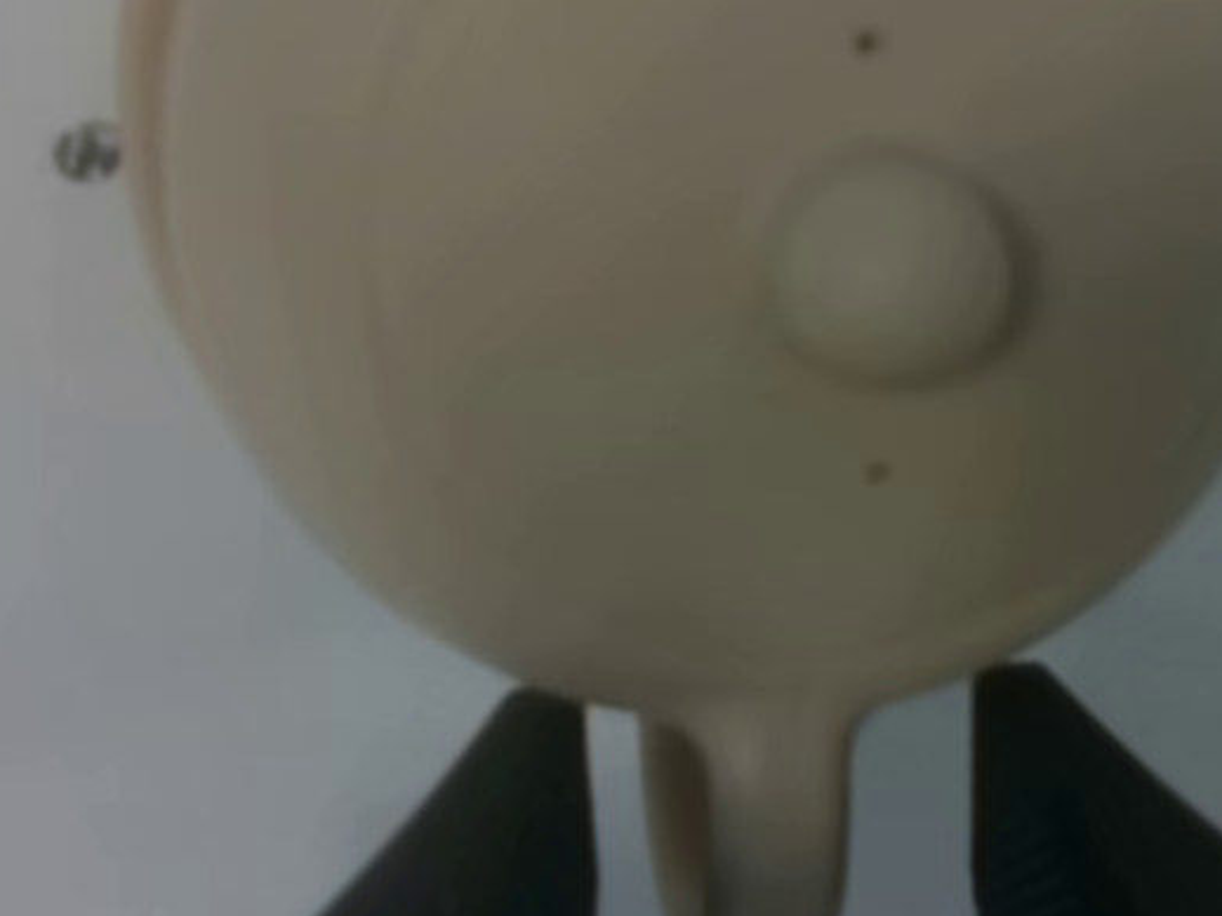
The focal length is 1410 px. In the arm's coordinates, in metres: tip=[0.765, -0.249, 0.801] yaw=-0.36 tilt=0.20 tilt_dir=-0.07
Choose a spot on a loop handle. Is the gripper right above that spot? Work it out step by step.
Loop handle: pixel (745, 820)
Where the gripper would land: (759, 747)
Gap right in the picture ~ -0.006 m
Gap up in the picture ~ 0.008 m, after correcting for the viewing angle (in raw pixels, the point is below the landing spot)
Picture right, in the arm's axes = (cos(yaw), sin(yaw)) = (cos(-0.36), sin(-0.36)) = (0.936, -0.352)
Picture up, in the arm's axes = (-sin(yaw), cos(yaw)) = (0.352, 0.936)
Move = gap right * picture right + gap up * picture up = -0.006 * (0.936, -0.352) + 0.008 * (0.352, 0.936) = (-0.003, 0.010) m
Target = tip + move = (0.765, -0.249) + (-0.003, 0.010) = (0.762, -0.239) m
Length of the move = sqrt((-0.003)**2 + 0.010**2) = 0.010 m
Lined up (within 0.02 m)? 0.010 < 0.02, so yes
